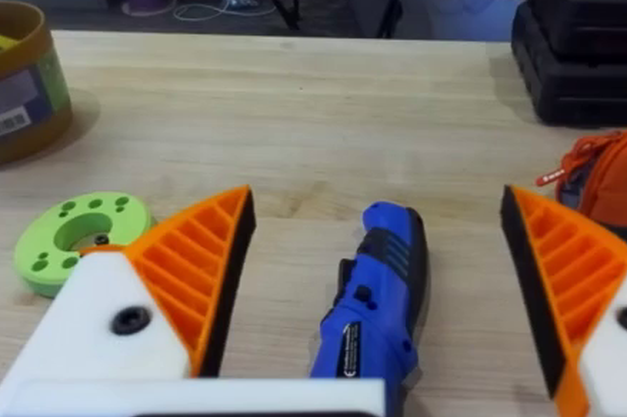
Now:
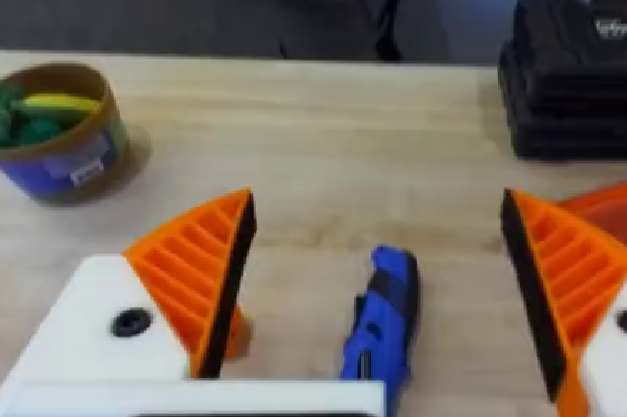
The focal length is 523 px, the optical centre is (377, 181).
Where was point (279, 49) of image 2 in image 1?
hidden
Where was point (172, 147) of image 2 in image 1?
[124, 114]
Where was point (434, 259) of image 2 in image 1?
[443, 229]
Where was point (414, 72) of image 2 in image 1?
[415, 46]
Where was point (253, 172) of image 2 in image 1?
[220, 138]
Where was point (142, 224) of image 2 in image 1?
[72, 191]
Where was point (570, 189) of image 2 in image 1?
hidden
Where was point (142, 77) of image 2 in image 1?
[101, 50]
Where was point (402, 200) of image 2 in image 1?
[402, 165]
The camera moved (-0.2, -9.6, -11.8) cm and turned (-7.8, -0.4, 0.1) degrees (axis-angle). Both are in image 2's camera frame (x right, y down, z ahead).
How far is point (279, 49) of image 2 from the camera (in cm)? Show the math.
Same point in image 1: hidden, so can't triangulate
Estimated depth ≈ 147.6 cm
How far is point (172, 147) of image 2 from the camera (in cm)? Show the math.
Same point in image 1: (124, 114)
Lens distortion: small
With the camera's turn undone = (124, 114) rotated by (7.8, 0.4, -0.1) degrees = (121, 41)
Parallax in y = 41 - 147 = -106 px
Pixels from centre = 41 - 181 = -140 px
Depth = (focal length · move down - pixels from centre · move ahead) / parallax = (523 · (-9.6) - (-140) · (-11.8)) / (-106) = (-5020.8 - 1652) / (-106) = -6672.8 / (-106) = 63.0 cm
